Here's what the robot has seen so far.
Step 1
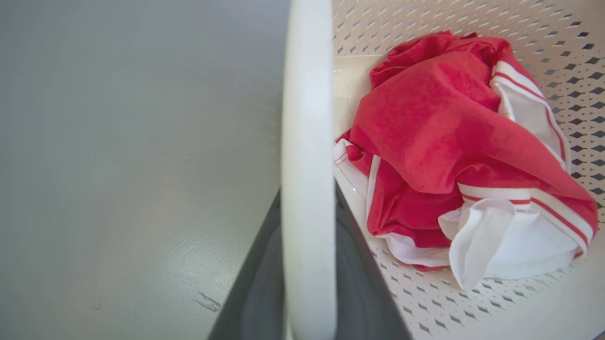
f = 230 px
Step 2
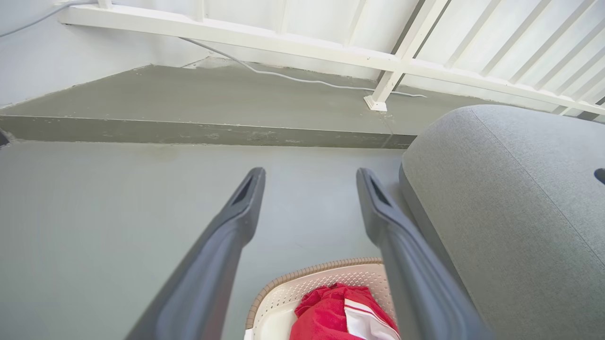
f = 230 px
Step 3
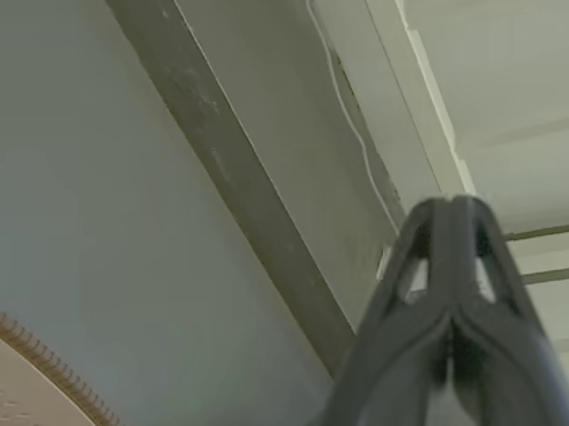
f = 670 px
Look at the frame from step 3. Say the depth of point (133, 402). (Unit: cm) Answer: 64.7cm
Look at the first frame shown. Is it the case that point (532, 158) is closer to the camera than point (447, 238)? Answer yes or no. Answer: yes
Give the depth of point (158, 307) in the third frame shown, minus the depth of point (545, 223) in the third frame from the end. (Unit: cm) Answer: 54.8cm
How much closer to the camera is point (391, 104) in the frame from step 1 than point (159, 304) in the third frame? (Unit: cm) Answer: 54.7cm
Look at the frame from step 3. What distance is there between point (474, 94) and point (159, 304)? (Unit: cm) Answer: 58.6cm
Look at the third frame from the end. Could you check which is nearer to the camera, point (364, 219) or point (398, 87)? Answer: point (398, 87)
